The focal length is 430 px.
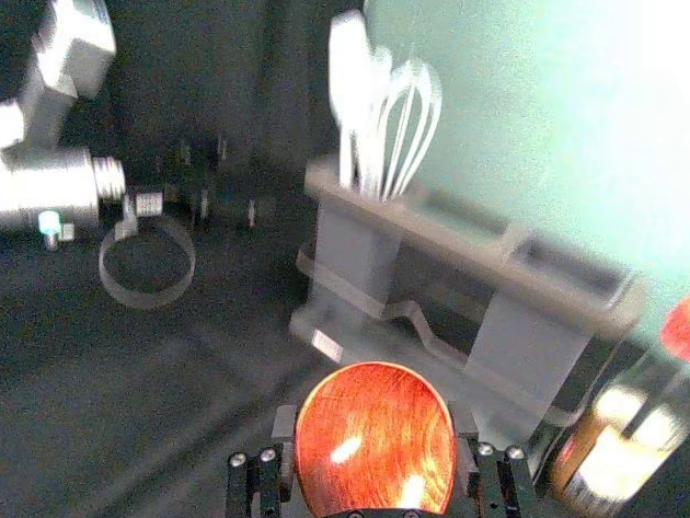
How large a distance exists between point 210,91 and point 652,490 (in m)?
0.83

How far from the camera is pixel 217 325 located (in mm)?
402

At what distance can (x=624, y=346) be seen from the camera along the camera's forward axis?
45.6 centimetres

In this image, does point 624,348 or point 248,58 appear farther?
point 248,58

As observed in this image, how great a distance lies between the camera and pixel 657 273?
2.284 ft

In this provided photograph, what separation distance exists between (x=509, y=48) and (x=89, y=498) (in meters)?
0.81

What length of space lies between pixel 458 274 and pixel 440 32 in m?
0.63

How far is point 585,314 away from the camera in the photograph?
0.743 ft

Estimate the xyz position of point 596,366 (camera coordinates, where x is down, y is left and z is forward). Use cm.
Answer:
(6.5, -15.2, 26.0)

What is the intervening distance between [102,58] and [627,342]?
541 mm

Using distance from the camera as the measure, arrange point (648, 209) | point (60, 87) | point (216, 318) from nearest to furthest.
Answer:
point (60, 87), point (216, 318), point (648, 209)

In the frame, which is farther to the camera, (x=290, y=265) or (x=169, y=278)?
(x=290, y=265)

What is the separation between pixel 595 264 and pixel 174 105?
74.2 centimetres

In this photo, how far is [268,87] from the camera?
2.795ft

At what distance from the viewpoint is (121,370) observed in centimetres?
35.0

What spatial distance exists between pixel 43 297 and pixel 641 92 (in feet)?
2.63

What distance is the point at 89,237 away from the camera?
47.9 cm

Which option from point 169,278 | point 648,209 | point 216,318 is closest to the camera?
point 216,318

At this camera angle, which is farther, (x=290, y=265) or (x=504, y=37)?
(x=504, y=37)

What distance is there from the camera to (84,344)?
0.37m

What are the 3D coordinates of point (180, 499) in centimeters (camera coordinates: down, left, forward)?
(15.7, 10.8, 27.8)

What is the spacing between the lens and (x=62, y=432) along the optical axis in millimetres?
304

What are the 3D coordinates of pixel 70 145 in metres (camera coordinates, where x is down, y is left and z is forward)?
(-0.190, 0.457, 0.712)
